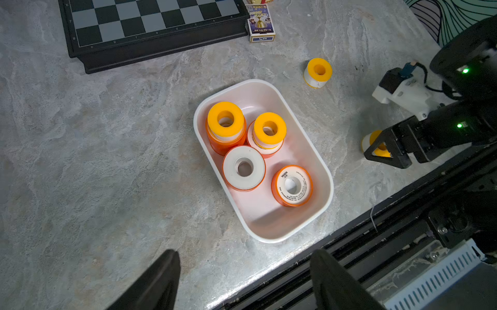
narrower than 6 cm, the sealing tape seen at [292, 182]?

no

